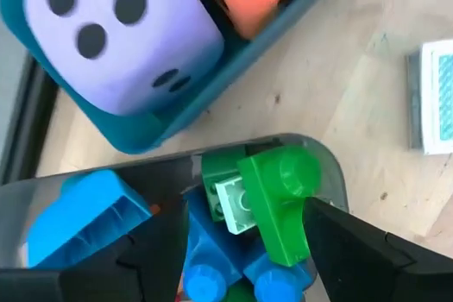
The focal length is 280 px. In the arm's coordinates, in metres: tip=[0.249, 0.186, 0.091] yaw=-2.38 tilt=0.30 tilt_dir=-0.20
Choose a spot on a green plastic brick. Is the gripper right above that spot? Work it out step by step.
Green plastic brick: pixel (280, 203)
Spot straight below the gripper: (250, 187)
Offset right in the picture: about 0.016 m
Offset up in the picture: about -0.008 m
Picture right, in the arm's axes = (cos(yaw), sin(yaw)) = (cos(-2.38), sin(-2.38)) = (-0.724, -0.690)
Picture up, in the arm's axes = (-sin(yaw), cos(yaw)) = (0.690, -0.724)
Move = offset right * picture right + offset up * picture up = 0.016 * (-0.724, -0.690) + (-0.008) * (0.690, -0.724) = (-0.017, -0.005) m
New position = tip + move = (0.249, 0.186) + (-0.017, -0.005) = (0.232, 0.181) m
Length of the move = sqrt((-0.017)^2 + (-0.005)^2) = 0.018 m
Lined up (within 0.02 m)? 0.018 < 0.02, so yes
